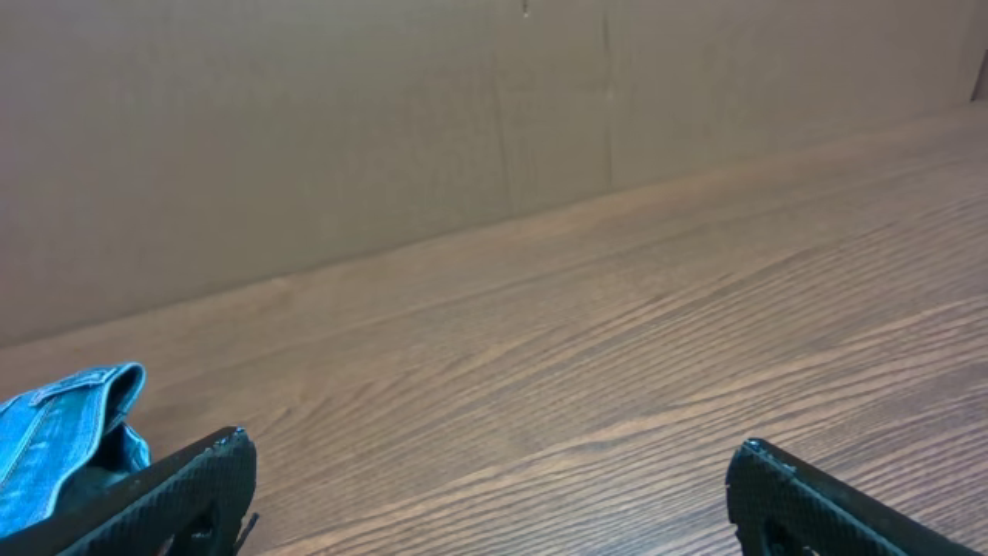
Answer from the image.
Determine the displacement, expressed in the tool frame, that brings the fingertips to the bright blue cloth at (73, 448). Left: 221 millimetres, down: 122 millimetres and forward: 124 millimetres.
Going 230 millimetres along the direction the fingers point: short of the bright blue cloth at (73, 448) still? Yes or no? No.
